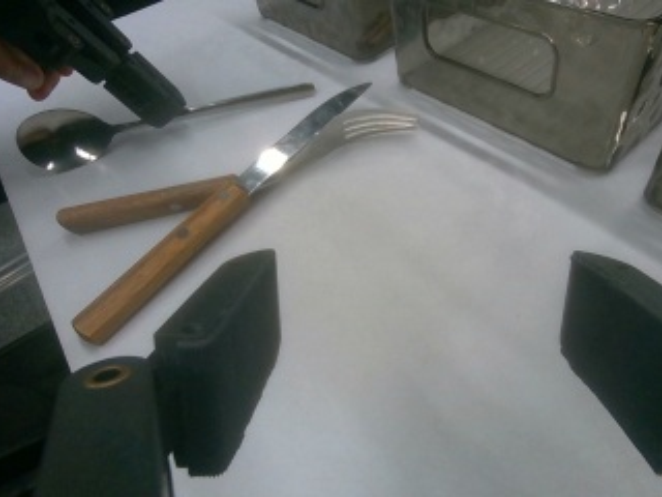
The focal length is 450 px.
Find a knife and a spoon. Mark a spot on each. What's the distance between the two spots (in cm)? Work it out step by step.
Knife: at (116, 305), depth ≈ 19.8 cm
Spoon: at (63, 137), depth ≈ 28.5 cm
Difference in the image plane ≈ 12.9 cm
Depth difference = 28.5 − 19.8 = 8.7 cm
Total distance = √(difference in the image plane² + depth difference²) = √(12.9² + 8.7²) = 15.6 cm
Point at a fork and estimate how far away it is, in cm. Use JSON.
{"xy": [102, 214], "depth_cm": 23.9}
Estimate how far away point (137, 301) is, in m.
0.203
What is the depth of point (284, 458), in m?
0.159
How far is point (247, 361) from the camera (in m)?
0.079
